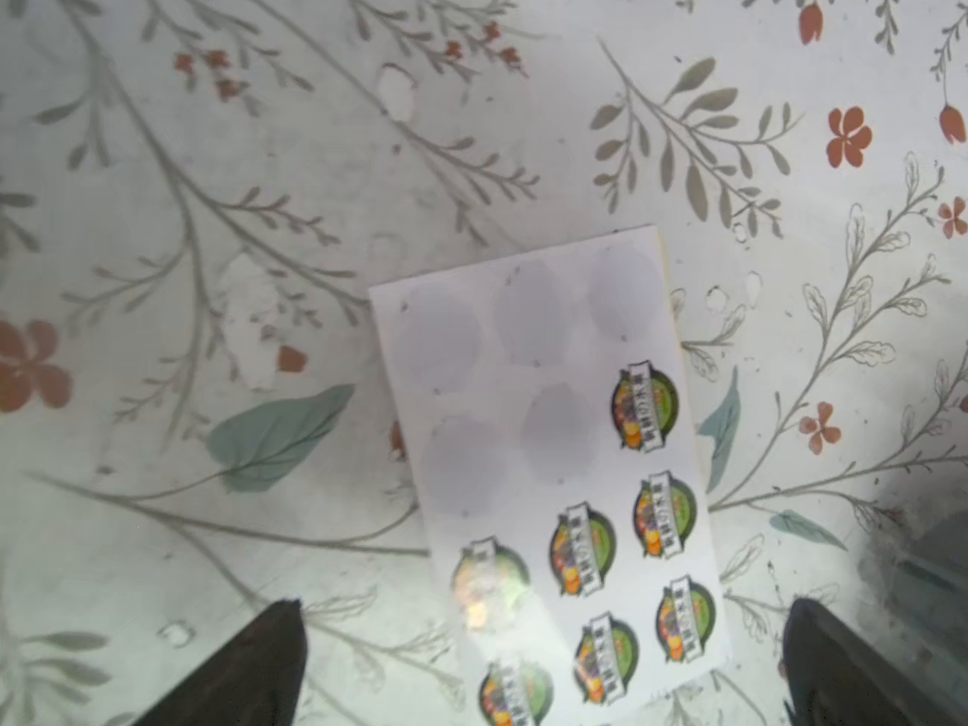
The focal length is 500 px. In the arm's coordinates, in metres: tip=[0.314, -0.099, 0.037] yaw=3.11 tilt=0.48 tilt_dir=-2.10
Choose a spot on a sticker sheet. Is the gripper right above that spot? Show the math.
Sticker sheet: pixel (540, 441)
Going straight down, the gripper lands at: (526, 549)
Error right in the image ≈ 0.004 m
Error up in the image ≈ 0.026 m
Image right, in the arm's axes = (cos(yaw), sin(yaw)) = (cos(3.11), sin(3.11)) = (-1.000, 0.032)
Image up, in the arm's axes = (-sin(yaw), cos(yaw)) = (-0.032, -1.000)
Move = error right · image right + error up · image up = 0.004 · (-1.000, 0.032) + 0.026 · (-0.032, -1.000) = (-0.005, -0.026) m
Target = tip + move = (0.314, -0.099) + (-0.005, -0.026) = (0.309, -0.125) m
Length of the move = √((-0.005)² + (-0.026)²) = 0.026 m
Lined up (within 0.02 m)? 0.026 ≥ 0.02, so no
